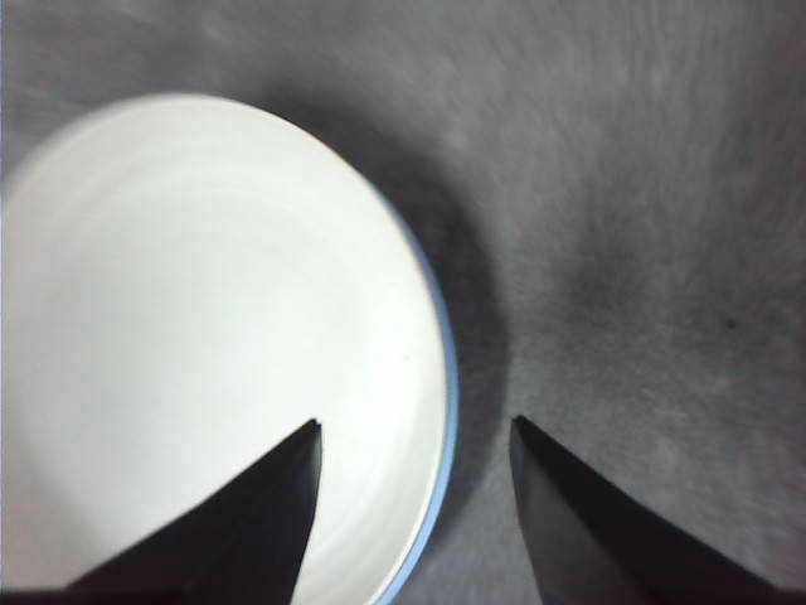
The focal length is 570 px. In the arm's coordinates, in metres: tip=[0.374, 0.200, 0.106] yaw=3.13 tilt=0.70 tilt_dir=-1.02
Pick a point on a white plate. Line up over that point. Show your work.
White plate: at (215, 342)
Where the gripper would land: (505, 432)
Offset right in the image ≈ -0.113 m
Offset up in the image ≈ 0.034 m
Image right, in the arm's axes = (cos(yaw), sin(yaw)) = (cos(3.13), sin(3.13)) = (-1.000, 0.012)
Image up, in the arm's axes = (-sin(yaw), cos(yaw)) = (-0.012, -1.000)
Move = offset right * image right + offset up * image up = -0.113 * (-1.000, 0.012) + 0.034 * (-0.012, -1.000) = (0.113, -0.035) m
Target = tip + move = (0.374, 0.200) + (0.113, -0.035) = (0.487, 0.165) m
Length of the move = sqrt(0.113^2 + (-0.035)^2) = 0.118 m
Already lined up (within 0.02 m)? 0.118 >= 0.02, so no
